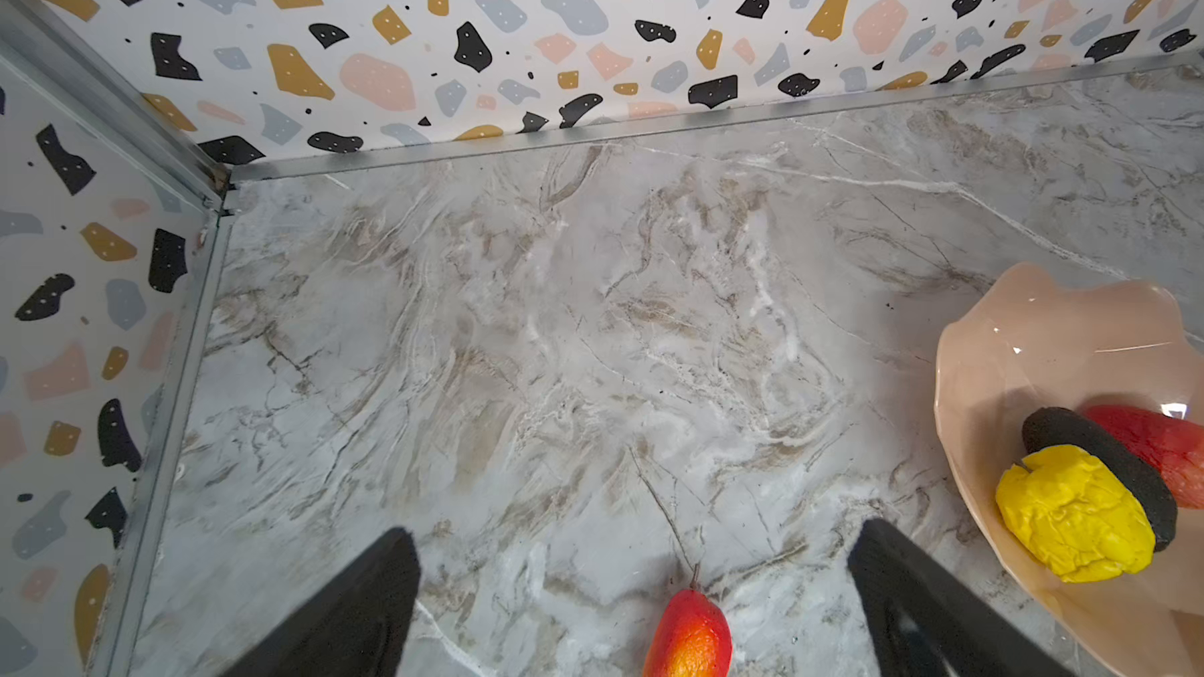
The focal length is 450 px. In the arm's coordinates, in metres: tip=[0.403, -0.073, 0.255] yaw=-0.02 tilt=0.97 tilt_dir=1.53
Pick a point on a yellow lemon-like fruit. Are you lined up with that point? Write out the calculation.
Yellow lemon-like fruit: pixel (1077, 519)
Going straight down, the gripper lands at: (624, 559)
Gap right in the picture ≈ 0.263 m
Gap up in the picture ≈ 0.015 m
Picture right, in the arm's axes = (cos(yaw), sin(yaw)) = (cos(-0.02), sin(-0.02)) = (1.000, -0.020)
Picture up, in the arm's axes = (-sin(yaw), cos(yaw)) = (0.020, 1.000)
Move = gap right × picture right + gap up × picture up = 0.263 × (1.000, -0.020) + 0.015 × (0.020, 1.000) = (0.263, 0.010) m
New position = tip + move = (0.403, -0.073) + (0.263, 0.010) = (0.666, -0.063) m
Distance to move = √(0.263² + 0.010²) = 0.263 m
Lined up (within 0.02 m)? 0.263 ≥ 0.02, so no
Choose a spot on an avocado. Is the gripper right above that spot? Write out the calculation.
Avocado: pixel (1051, 427)
Going straight down, the gripper lands at: (624, 559)
Gap right in the picture ≈ 0.301 m
Gap up in the picture ≈ 0.072 m
Picture right, in the arm's axes = (cos(yaw), sin(yaw)) = (cos(-0.02), sin(-0.02)) = (1.000, -0.020)
Picture up, in the arm's axes = (-sin(yaw), cos(yaw)) = (0.020, 1.000)
Move = gap right × picture right + gap up × picture up = 0.301 × (1.000, -0.020) + 0.072 × (0.020, 1.000) = (0.302, 0.066) m
New position = tip + move = (0.403, -0.073) + (0.302, 0.066) = (0.705, -0.007) m
Distance to move = √(0.302² + 0.066²) = 0.309 m
Lined up (within 0.02 m)? 0.309 ≥ 0.02, so no
